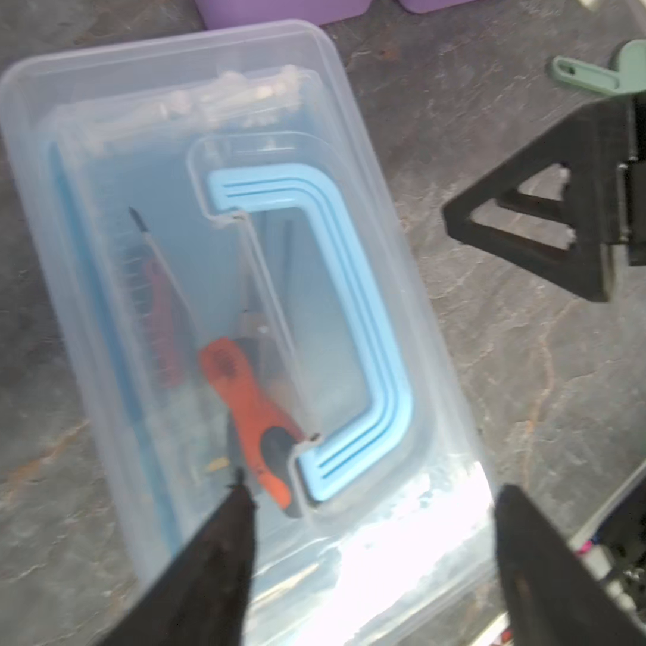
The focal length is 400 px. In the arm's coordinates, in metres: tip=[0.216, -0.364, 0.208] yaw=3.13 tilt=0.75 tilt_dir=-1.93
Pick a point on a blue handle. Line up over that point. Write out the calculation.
Blue handle: pixel (287, 186)
Spot straight below the gripper: (313, 459)
Error right in the image ≈ -0.015 m
Error up in the image ≈ 0.101 m
Image right, in the arm's axes = (cos(yaw), sin(yaw)) = (cos(3.13), sin(3.13)) = (-1.000, 0.012)
Image up, in the arm's axes = (-sin(yaw), cos(yaw)) = (-0.012, -1.000)
Move = error right × image right + error up × image up = -0.015 × (-1.000, 0.012) + 0.101 × (-0.012, -1.000) = (0.014, -0.101) m
Target = tip + move = (0.216, -0.364) + (0.014, -0.101) = (0.230, -0.465) m
Distance to move = √(0.014² + (-0.101)²) = 0.102 m
Lined up to begin with (within 0.02 m)? 0.102 ≥ 0.02, so no
